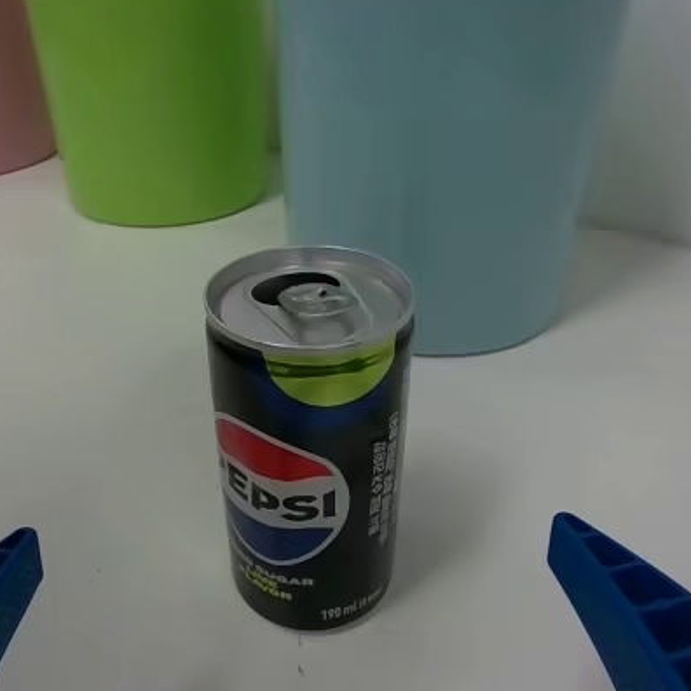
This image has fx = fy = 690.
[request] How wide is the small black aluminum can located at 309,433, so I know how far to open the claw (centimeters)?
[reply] 4.9 centimeters or so.
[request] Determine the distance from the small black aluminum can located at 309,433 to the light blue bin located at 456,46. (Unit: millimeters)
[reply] I get 166 millimeters.
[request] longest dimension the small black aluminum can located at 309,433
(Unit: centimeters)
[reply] Approximately 11.2 centimeters.
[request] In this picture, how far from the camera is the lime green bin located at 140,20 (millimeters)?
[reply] It's 390 millimeters away.
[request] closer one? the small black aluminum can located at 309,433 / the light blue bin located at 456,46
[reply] The small black aluminum can is the nearer one.
